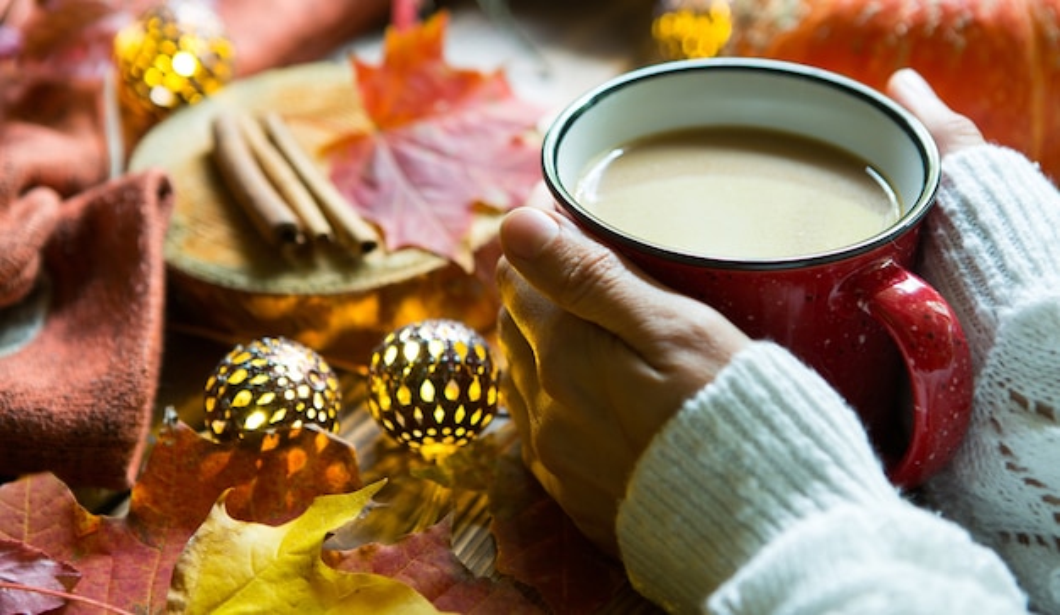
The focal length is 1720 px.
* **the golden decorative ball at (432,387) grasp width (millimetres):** 37
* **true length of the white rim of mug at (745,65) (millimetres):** 98
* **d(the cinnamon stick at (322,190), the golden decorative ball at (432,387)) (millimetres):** 109
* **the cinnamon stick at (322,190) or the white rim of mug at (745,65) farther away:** cinnamon stick
